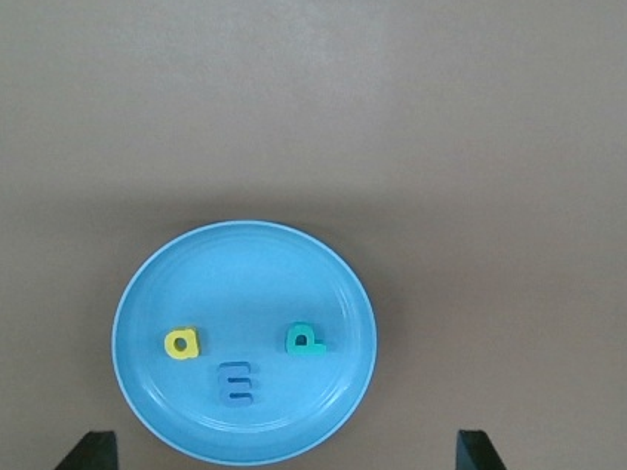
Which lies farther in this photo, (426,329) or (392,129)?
(426,329)

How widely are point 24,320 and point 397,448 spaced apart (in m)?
0.32

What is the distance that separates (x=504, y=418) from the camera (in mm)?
492

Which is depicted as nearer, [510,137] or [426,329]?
[510,137]

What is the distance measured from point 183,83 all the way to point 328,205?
13.8 centimetres

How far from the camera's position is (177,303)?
0.44m

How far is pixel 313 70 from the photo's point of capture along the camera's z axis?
0.42 metres

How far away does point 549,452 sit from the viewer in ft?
1.65

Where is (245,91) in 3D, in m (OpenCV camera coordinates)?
(-0.049, -0.104, 0.416)

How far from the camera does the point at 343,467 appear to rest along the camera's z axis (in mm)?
489

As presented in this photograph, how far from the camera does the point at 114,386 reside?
456mm

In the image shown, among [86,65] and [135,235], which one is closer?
[86,65]

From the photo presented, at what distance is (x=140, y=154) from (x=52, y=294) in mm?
126

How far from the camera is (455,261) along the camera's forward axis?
0.46 m

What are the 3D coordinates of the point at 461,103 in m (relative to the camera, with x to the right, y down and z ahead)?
(0.112, -0.100, 0.431)

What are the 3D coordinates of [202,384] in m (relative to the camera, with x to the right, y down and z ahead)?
(-0.087, 0.118, 0.455)

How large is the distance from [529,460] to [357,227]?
0.865 feet

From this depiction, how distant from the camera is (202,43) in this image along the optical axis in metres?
0.41

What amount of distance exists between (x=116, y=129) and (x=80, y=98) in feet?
0.10

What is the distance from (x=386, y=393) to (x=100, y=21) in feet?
1.18

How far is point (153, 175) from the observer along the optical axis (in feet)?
1.39
